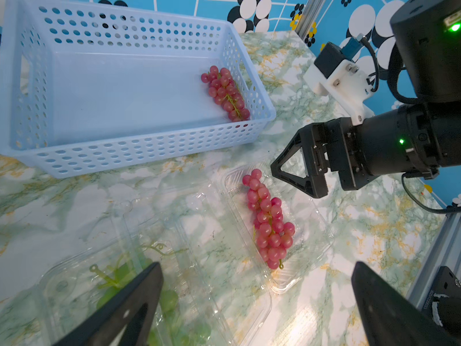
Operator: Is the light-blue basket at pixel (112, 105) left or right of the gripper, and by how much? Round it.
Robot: left 24 centimeters
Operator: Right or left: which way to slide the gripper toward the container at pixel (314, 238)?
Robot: right
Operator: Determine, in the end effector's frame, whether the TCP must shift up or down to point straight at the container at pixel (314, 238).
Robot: down
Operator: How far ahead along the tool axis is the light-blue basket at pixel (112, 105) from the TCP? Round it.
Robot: 28 centimeters
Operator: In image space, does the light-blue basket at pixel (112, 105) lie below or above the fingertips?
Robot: above
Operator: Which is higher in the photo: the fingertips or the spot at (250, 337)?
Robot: the fingertips
